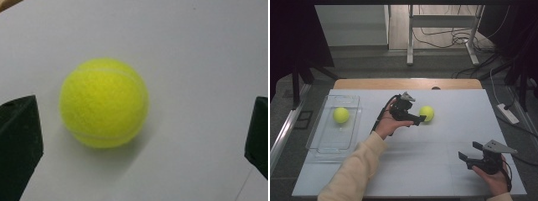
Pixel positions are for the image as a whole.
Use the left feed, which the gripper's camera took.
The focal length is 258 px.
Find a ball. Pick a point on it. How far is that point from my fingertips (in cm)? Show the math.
Where the fingertips would meet: pixel (139, 121), depth ≈ 10.8 cm
Ball: pixel (106, 103), depth ≈ 16.5 cm
Ahead = object depth − fingertip depth = 16.5 − 10.8 = 5.7 cm
Right of the fingertips ≈ -1.9 cm
Down from the fingertips ≈ -1.4 cm
Straight-line distance = √(ahead² + right² + down²) = √(5.7² + (-1.9)² + (-1.4)²) = 6.2 cm
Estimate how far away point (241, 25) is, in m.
0.323
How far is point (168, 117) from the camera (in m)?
0.236
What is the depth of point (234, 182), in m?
0.212
